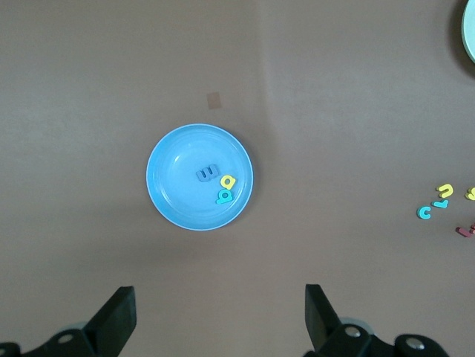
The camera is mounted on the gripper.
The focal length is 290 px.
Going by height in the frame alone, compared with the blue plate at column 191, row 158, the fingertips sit lower.
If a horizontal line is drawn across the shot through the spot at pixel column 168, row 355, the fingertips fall above it.
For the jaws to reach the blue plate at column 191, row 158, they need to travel 82mm to the left, 73mm up and 391mm forward.
